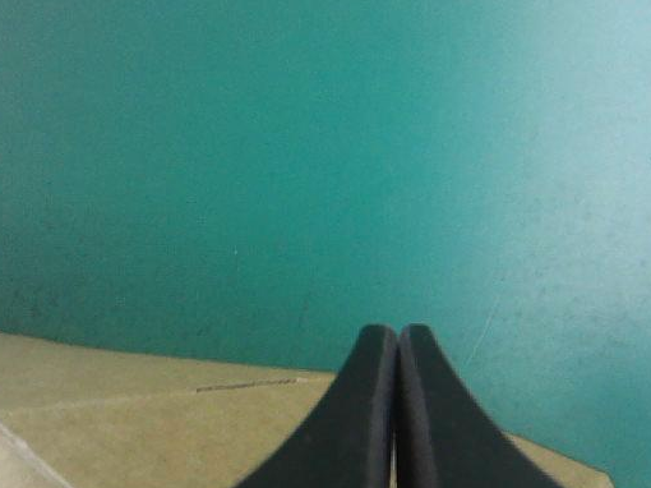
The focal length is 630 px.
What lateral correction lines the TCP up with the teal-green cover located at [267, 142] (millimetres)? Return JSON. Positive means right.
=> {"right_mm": -66}
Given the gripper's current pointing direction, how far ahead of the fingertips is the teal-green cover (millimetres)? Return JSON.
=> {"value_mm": 218}
